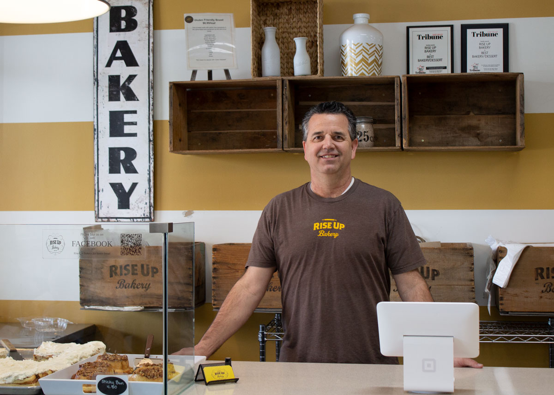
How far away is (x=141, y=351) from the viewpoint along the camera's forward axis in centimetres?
128

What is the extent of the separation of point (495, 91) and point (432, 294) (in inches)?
44.5

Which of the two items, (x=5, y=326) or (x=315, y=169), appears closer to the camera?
(x=5, y=326)

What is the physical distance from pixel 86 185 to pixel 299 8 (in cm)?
157

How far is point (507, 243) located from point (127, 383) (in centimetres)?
206

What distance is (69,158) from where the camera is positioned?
318 centimetres

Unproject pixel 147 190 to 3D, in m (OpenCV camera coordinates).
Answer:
(-0.73, -0.04, 3.08)

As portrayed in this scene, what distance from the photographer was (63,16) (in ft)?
5.57

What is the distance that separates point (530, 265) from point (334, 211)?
1155 mm

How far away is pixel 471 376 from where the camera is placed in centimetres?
150

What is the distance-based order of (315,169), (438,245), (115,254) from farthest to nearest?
(438,245) > (315,169) > (115,254)

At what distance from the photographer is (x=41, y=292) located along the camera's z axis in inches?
52.2

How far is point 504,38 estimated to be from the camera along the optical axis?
9.42ft

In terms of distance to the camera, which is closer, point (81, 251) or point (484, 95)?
point (81, 251)

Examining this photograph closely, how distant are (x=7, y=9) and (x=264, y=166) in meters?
1.64

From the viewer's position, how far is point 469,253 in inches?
103

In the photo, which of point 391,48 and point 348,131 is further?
point 391,48

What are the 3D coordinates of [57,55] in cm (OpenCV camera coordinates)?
(-129, -83, 320)

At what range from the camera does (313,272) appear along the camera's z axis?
76.7 inches

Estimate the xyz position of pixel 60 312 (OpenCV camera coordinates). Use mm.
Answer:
(-524, 278, 1316)

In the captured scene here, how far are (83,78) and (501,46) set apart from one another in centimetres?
233

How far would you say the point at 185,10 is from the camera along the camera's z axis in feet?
10.2

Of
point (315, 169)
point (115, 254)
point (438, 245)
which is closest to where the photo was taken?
point (115, 254)
